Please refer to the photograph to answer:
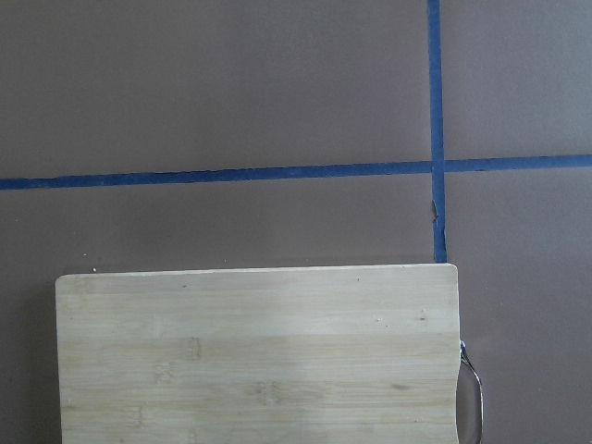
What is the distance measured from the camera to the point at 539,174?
0.361 meters

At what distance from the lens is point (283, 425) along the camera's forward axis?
1.151 ft

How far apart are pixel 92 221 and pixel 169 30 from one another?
17.8 cm

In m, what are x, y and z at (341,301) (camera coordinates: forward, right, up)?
(0.351, 0.037, -0.066)

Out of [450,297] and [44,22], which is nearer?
[450,297]

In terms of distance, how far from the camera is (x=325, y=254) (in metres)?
0.365

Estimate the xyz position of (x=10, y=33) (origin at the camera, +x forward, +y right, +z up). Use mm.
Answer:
(371, -250, 163)

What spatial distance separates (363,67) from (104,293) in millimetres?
290

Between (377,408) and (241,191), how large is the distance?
212 mm

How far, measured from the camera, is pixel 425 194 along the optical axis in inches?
14.28

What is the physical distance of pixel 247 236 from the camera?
1.203 feet

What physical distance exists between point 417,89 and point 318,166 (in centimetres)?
10.6

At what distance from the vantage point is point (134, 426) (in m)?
0.354

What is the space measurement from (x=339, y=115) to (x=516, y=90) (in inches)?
5.92

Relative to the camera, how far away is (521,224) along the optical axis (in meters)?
0.361

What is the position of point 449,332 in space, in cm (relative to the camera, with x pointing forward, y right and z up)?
(34.8, 12.4, -9.1)

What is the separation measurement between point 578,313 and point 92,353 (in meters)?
0.410

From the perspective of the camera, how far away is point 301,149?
0.366 meters

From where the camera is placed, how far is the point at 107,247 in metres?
0.370
